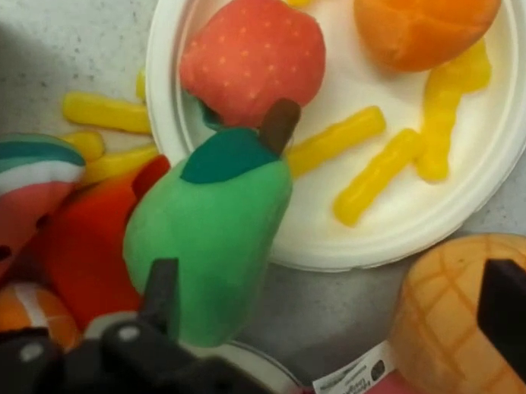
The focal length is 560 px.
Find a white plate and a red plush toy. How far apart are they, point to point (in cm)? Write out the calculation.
White plate: pixel (337, 257), depth ≈ 26.2 cm
Red plush toy: pixel (253, 60), depth ≈ 19.8 cm
Offset across the image ≈ 8.7 cm
Depth offset = 26.2 - 19.8 = 6.4 cm
Distance = √(offset across the image² + depth offset²) = √(8.7² + 6.4²) = 10.8 cm
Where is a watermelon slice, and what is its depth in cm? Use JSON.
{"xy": [10, 201], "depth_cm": 20.0}
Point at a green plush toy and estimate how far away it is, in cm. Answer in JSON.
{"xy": [215, 216], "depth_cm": 18.6}
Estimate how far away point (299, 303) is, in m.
0.291
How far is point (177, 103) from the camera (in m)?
0.238
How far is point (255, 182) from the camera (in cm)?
18.8
